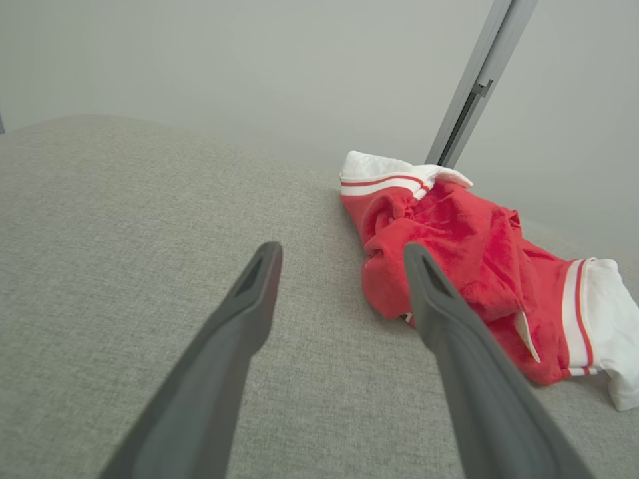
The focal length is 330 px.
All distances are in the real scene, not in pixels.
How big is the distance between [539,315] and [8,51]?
1.01m

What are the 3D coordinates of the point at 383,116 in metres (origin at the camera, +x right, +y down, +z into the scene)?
(0.133, -0.257, 0.663)

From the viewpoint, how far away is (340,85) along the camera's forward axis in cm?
63.7

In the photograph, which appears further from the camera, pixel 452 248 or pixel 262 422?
pixel 452 248

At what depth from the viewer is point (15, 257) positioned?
0.710 feet

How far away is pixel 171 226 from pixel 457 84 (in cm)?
59.9

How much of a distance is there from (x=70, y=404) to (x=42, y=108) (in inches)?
33.37

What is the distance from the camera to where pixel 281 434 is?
0.16 m

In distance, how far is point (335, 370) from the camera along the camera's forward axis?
0.19 metres

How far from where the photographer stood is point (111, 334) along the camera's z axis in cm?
18.7

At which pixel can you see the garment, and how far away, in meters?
[461, 260], 0.184 meters

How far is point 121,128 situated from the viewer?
40.3 cm

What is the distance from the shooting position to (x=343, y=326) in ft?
0.71

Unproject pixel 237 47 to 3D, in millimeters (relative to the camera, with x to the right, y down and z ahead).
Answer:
(-156, -366, 621)

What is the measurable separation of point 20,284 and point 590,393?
374 mm

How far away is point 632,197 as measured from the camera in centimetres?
69.2

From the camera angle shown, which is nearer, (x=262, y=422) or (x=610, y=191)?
(x=262, y=422)

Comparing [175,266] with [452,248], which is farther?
[175,266]
